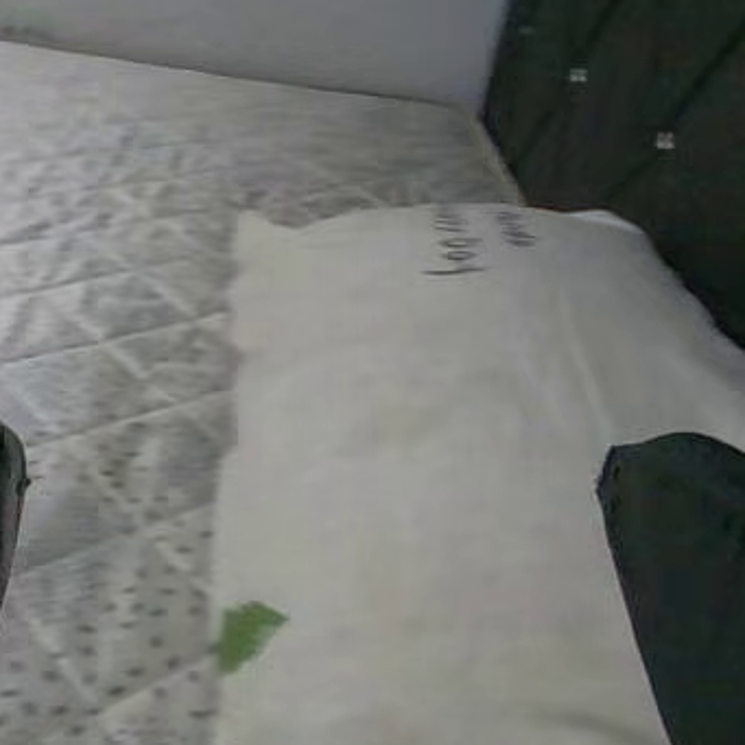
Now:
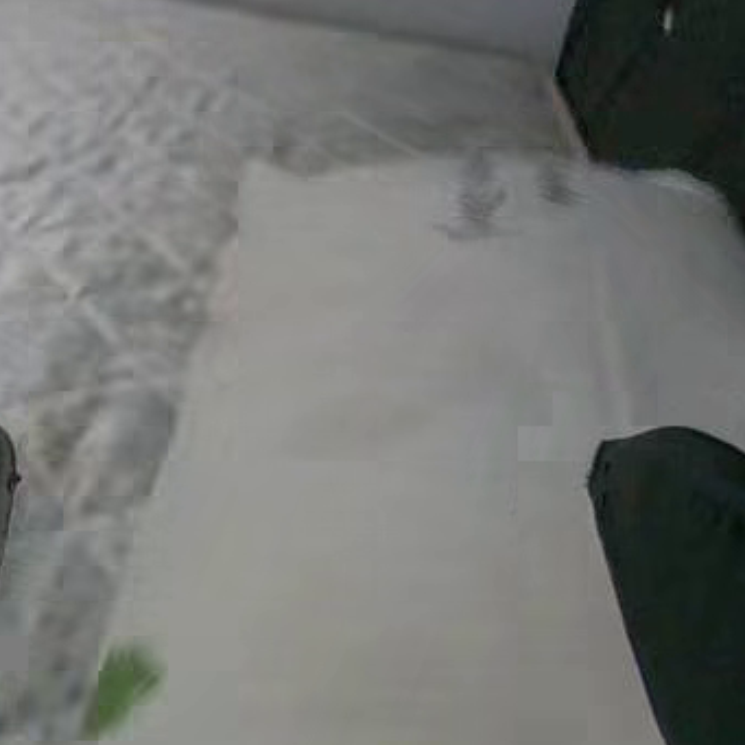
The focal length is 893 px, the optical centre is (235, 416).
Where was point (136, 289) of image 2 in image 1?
[153, 332]
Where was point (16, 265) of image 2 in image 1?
[45, 316]
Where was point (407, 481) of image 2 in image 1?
[445, 464]
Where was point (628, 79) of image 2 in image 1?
[548, 126]
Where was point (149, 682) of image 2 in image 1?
[276, 623]
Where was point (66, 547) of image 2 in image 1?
[141, 548]
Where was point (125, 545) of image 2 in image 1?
[191, 543]
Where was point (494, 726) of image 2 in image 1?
[538, 621]
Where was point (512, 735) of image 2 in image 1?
[550, 626]
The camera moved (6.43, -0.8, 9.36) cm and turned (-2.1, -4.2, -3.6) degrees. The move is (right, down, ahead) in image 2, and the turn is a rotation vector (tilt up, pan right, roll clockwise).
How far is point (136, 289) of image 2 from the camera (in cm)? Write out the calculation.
In image 1: (153, 332)
Lens distortion: small
With the camera's turn undone = (153, 332) rotated by (2.1, 4.2, 3.6) degrees = (225, 296)
Disparity in x = 225 - 136 = 89 px
Pixels from centre = 225 - 235 = -10 px
Depth = (focal length * move right - pixels from centre * move ahead) / disparity = (893 * 6.43 - (-10) * 9.36) / 89 = (5741.99 - (-93.6)) / 89 = 5835.59 / 89 = 65.6 cm
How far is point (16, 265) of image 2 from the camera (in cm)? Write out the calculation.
In image 1: (45, 316)
Lens distortion: small
With the camera's turn undone = (45, 316) rotated by (2.1, 4.2, 3.6) degrees = (119, 275)
Disparity in x = 119 - 16 = 103 px
Pixels from centre = 119 - 235 = -116 px
Depth = (focal length * move right - pixels from centre * move ahead) / disparity = (893 * 6.43 - (-116) * 9.36) / 103 = (5741.99 - (-1085.76)) / 103 = 6827.75 / 103 = 66.3 cm
